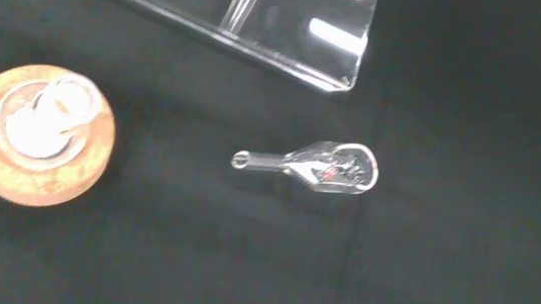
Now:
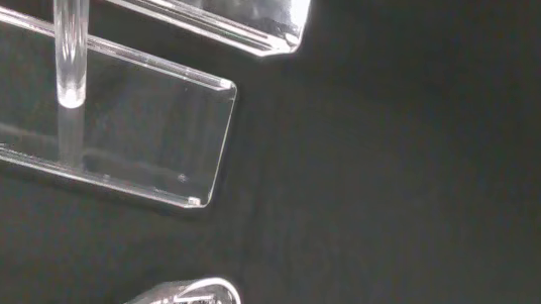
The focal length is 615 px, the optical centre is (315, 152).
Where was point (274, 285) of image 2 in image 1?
[398, 161]
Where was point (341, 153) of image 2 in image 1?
[454, 65]
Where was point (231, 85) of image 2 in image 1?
out of view
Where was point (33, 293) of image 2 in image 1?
[223, 134]
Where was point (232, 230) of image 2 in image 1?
[368, 113]
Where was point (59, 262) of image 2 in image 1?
[240, 114]
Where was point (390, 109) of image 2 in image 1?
[495, 36]
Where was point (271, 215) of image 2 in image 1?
[397, 106]
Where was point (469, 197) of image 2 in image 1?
out of view
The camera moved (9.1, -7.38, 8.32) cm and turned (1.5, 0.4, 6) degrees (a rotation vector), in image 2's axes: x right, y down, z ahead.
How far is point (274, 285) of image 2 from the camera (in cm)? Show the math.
Match in image 1: (398, 161)
Lens distortion: small
With the camera's turn undone = (398, 161) rotated by (-1.5, -0.4, -6) degrees = (395, 169)
Disparity in x = 395 − 274 = 121 px
Pixels from centre = 395 − 315 = 80 px
Depth = (focal length × move right − pixels from centre × move ahead) / disparity = (615 × 9.1 − 80 × 8.32) / 121 = (5596.5 − 665.6) / 121 = 4930.9 / 121 = 40.8 cm
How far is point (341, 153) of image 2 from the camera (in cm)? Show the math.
Match in image 1: (454, 65)
Lens distortion: small
With the camera's turn undone = (454, 65) rotated by (-1.5, -0.4, -6) degrees = (440, 68)
Disparity in x = 440 − 341 = 99 px
Pixels from centre = 440 − 315 = 125 px
Depth = (focal length × move right − pixels from centre × move ahead) / disparity = (615 × 9.1 − 125 × 8.32) / 99 = (5596.5 − 1040) / 99 = 4556.5 / 99 = 46.0 cm
